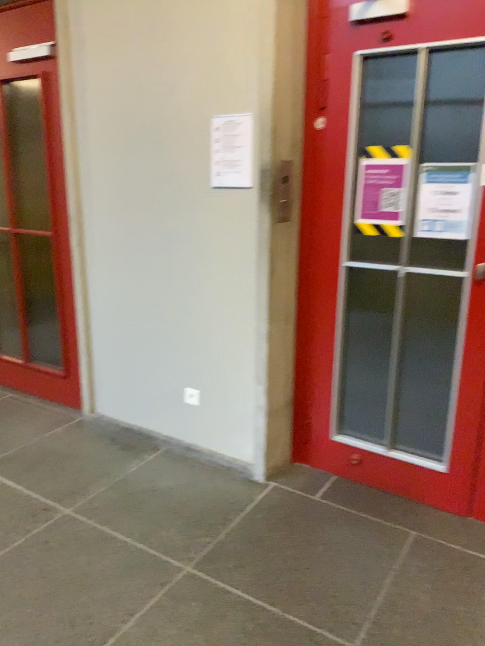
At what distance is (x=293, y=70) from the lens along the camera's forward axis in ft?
7.34

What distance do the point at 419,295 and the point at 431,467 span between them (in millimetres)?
2331

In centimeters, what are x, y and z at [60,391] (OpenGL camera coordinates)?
(-117, -49, -348)

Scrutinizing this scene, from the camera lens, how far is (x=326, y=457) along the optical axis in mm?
2684

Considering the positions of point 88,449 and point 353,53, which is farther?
point 88,449

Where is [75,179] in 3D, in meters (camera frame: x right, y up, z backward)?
(-0.91, 0.75, -2.97)

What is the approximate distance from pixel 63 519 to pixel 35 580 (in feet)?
1.17

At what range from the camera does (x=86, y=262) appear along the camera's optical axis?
9.96 ft

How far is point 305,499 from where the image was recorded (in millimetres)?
2490

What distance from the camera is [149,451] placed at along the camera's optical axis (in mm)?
2912

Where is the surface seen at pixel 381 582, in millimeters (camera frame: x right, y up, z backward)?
(515, -983, -1980)

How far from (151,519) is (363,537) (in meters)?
0.90

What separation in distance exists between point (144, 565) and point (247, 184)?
1619mm

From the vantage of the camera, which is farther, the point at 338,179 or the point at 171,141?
the point at 171,141

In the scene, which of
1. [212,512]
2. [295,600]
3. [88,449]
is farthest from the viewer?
[88,449]

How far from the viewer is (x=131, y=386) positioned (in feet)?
10.0

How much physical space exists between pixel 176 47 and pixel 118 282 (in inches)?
47.5

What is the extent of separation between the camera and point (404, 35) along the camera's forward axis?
212 cm

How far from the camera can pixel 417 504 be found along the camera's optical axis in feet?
8.09

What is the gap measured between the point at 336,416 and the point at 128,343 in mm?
1190

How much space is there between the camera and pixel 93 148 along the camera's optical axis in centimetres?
284

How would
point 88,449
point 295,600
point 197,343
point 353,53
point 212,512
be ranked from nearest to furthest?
point 295,600 < point 353,53 < point 212,512 < point 197,343 < point 88,449

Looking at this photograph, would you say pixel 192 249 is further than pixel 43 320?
No
